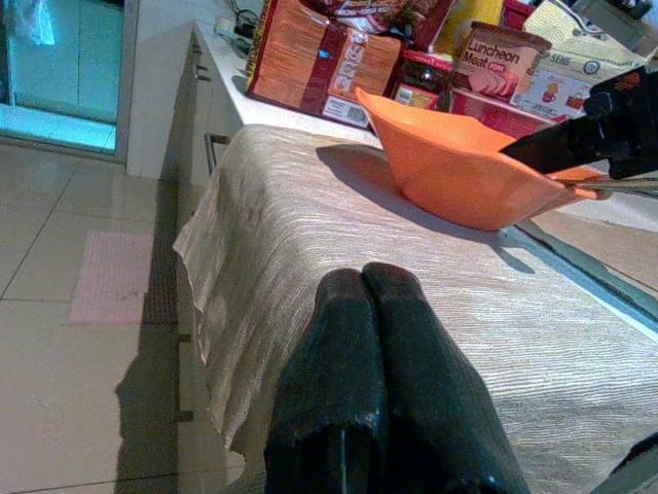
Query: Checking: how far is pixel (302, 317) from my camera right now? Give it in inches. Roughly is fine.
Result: The depth is 7 inches.
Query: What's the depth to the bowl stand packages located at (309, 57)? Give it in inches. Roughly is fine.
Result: Estimated at 19 inches.
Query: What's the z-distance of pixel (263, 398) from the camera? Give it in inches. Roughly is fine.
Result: Around 8 inches.
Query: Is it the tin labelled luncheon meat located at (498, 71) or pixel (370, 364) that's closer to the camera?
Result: Pixel (370, 364) is in front.
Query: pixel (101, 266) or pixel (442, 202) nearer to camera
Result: The closer one is pixel (442, 202).
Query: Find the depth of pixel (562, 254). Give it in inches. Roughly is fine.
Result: It's roughly 12 inches from the lens.
